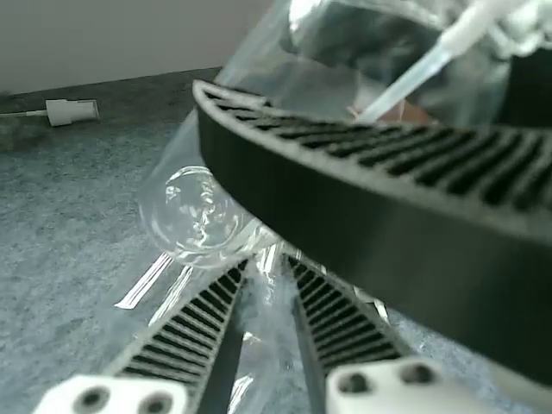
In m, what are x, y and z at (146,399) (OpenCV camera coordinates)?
(-0.024, 0.036, 0.072)

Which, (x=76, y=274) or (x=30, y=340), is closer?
(x=30, y=340)

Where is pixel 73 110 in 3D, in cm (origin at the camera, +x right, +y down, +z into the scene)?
(-18.5, -8.6, 35.7)

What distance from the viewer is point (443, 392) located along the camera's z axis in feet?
0.236

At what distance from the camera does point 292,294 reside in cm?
11.4

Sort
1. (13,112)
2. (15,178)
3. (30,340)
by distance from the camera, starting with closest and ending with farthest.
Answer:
(30,340) → (15,178) → (13,112)

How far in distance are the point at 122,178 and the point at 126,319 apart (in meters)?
0.131

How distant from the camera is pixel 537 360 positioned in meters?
0.040

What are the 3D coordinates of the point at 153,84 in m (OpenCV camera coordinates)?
(-0.136, -0.133, 0.431)

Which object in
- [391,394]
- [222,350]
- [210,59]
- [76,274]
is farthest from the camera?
[210,59]

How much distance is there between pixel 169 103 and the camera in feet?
1.324

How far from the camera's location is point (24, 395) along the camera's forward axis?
186 millimetres

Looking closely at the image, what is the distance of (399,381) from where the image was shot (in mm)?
75

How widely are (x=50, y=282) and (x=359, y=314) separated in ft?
0.682

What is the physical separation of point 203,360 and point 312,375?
0.083 feet

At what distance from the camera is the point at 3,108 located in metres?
0.377

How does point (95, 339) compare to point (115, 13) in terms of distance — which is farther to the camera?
point (115, 13)

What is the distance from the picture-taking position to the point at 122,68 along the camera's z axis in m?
0.409

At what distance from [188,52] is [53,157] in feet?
0.611

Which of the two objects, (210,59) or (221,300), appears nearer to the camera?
(221,300)

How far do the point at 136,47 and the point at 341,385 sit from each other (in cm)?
41.3

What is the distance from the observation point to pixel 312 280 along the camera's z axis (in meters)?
0.112

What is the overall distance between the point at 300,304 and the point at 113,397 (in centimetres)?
5.0
